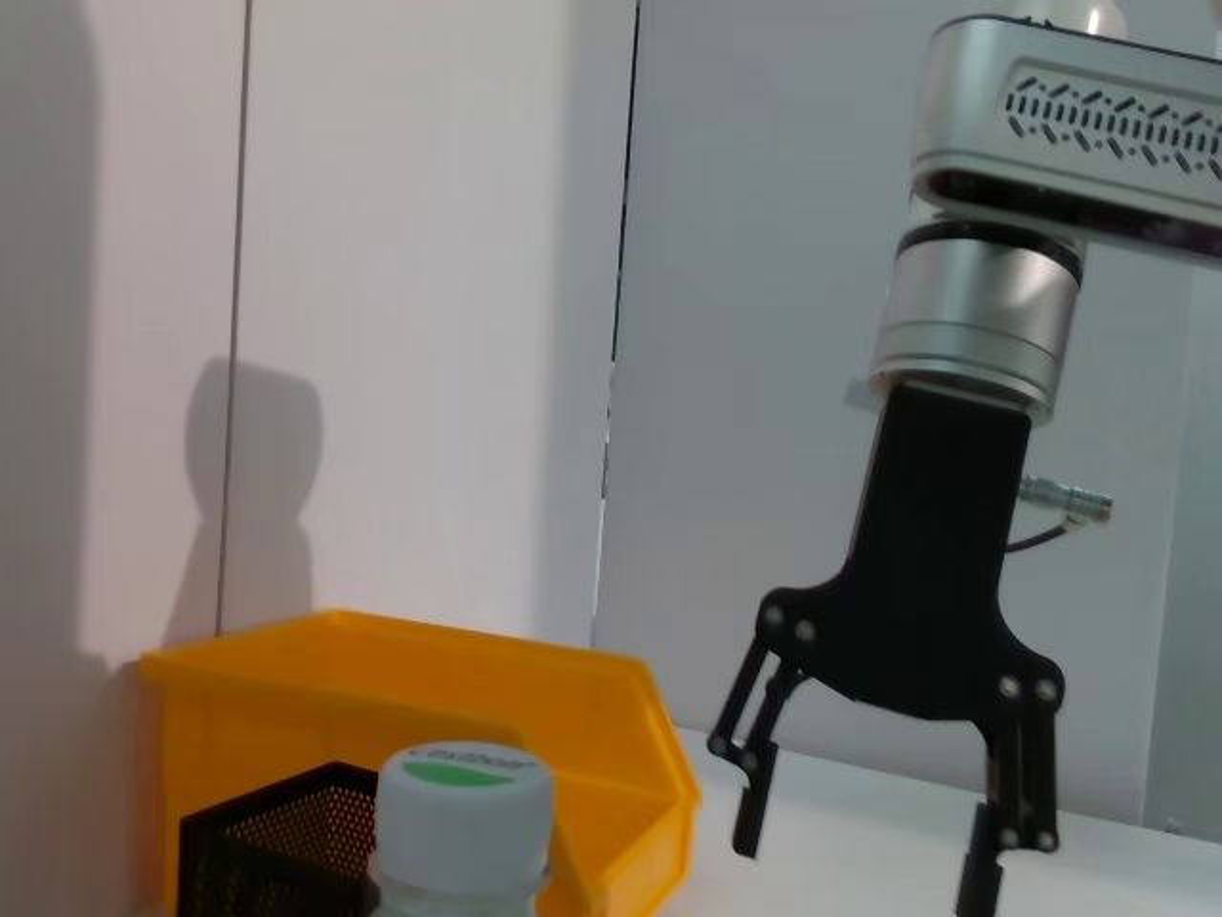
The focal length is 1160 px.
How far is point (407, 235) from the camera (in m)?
0.670
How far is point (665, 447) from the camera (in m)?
0.920
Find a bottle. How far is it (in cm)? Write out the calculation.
Pixel: (464, 807)
Edges: (377, 830), (550, 830)
Size in pixels = 550 - 377 = 173 px
Physical size: about 3.1 cm
Depth = focal length * physical size / size in pixels = 1160 * 3.1 / 173 = 20.8 cm
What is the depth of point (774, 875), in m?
0.633
